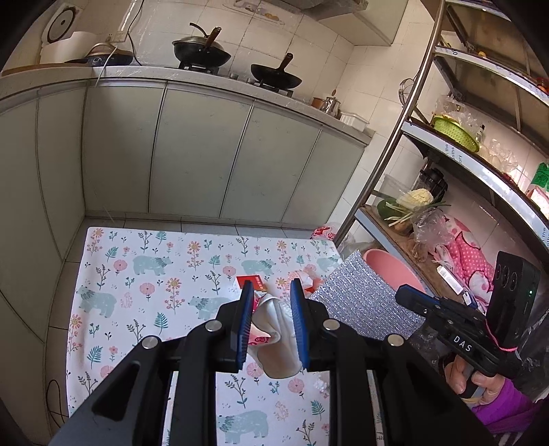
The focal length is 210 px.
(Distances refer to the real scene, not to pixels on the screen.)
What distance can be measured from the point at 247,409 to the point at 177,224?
106.0 cm

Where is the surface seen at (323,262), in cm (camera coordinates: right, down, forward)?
(10.9, 6.4, 45.2)

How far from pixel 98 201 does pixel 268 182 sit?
0.925 m

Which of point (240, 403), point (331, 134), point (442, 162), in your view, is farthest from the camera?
point (331, 134)

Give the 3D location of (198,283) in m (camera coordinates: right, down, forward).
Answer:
(-0.112, 0.076, 0.299)

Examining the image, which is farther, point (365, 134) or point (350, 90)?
point (350, 90)

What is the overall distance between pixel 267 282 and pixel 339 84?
1.728m

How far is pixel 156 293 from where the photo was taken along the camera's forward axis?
10.12 inches

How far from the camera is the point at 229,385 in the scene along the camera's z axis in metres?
0.197

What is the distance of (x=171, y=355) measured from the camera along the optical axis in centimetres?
6.6

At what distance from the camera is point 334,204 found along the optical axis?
1423 mm

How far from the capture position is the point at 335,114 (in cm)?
122.9

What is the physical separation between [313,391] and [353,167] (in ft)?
4.293

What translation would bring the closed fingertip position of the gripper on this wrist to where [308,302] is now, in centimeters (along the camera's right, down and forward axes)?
(1.8, -0.1, -3.1)

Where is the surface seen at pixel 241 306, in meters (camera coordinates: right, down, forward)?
(-0.015, 0.034, 0.094)

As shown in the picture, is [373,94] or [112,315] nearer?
[112,315]

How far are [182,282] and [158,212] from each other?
0.864 m

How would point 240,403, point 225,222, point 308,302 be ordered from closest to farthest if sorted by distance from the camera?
point 308,302 < point 240,403 < point 225,222

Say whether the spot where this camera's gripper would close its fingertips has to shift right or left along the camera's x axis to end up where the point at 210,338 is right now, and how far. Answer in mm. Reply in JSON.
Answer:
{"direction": "left", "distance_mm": 24}

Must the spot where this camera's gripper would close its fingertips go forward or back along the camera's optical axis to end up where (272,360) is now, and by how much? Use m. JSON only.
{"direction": "back", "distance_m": 0.024}

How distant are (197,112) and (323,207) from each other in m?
0.985

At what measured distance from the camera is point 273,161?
105.5 cm

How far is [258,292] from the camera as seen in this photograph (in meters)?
0.300

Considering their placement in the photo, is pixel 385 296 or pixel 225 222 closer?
pixel 385 296

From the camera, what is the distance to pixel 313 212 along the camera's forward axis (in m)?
1.406

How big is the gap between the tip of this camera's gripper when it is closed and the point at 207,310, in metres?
0.182

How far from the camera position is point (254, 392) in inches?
7.83
